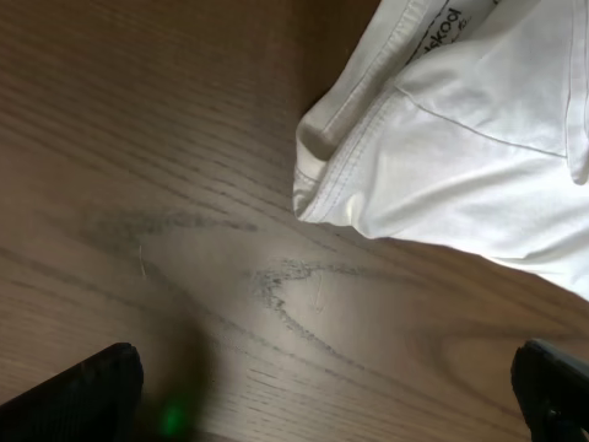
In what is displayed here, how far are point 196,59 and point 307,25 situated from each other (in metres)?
0.057

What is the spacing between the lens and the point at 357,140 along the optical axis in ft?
0.651

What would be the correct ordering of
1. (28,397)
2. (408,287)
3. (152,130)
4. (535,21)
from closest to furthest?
1. (28,397)
2. (535,21)
3. (152,130)
4. (408,287)

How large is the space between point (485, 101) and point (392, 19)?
5.9cm

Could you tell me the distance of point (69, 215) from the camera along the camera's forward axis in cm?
23.8

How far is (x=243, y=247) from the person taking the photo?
9.32 inches

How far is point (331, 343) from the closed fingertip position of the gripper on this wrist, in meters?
0.168

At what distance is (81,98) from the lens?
8.42 inches

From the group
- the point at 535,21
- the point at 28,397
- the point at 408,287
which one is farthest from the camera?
the point at 408,287

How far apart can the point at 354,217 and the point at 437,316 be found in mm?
88

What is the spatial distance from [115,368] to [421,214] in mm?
165

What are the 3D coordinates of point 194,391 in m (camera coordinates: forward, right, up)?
(0.278, -0.068, -0.116)

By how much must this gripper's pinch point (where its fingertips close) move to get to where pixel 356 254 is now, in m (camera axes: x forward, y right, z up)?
(0.138, 0.030, 0.014)

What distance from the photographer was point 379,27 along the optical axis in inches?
7.13

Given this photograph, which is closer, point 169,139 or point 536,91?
point 536,91

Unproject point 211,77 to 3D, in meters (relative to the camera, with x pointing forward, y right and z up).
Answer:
(0.205, -0.041, 0.072)

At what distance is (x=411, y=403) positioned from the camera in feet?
0.879

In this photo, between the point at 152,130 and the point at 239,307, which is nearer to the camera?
the point at 152,130

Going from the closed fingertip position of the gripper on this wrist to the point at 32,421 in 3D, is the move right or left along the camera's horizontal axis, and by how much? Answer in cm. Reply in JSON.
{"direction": "left", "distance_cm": 4.8}

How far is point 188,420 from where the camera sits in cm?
28.8

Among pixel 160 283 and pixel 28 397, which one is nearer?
pixel 28 397

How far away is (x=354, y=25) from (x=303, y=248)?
0.121 m

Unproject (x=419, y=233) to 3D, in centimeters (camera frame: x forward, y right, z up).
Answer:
(21.5, 6.9, -0.7)

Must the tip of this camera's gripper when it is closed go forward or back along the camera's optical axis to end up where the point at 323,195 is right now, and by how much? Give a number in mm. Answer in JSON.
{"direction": "forward", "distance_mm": 115}

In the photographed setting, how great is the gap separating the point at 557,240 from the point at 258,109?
177mm

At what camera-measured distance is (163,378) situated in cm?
27.6

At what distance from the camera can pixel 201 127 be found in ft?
0.703
